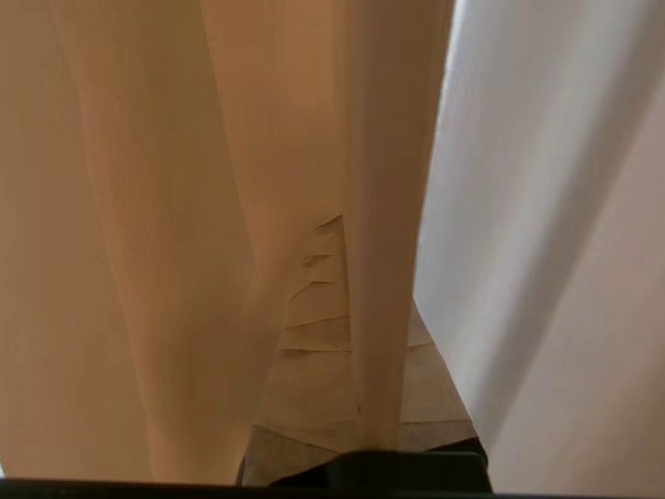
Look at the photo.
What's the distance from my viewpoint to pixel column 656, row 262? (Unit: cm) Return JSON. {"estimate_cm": 34.6}
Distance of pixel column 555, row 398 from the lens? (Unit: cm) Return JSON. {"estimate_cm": 42.9}
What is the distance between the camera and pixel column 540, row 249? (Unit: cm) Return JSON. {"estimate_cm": 42.1}
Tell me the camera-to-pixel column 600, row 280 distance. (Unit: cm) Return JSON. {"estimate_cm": 37.7}
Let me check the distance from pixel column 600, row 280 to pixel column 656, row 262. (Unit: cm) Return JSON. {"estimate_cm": 4.2}
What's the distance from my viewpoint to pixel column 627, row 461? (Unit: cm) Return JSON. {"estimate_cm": 40.0}
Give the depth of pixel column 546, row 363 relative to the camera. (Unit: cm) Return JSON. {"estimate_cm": 43.0}
